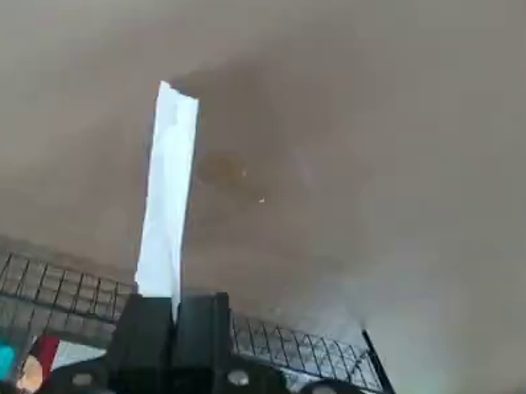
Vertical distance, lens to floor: 12.7 inches
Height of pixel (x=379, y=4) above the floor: 0.0 inches
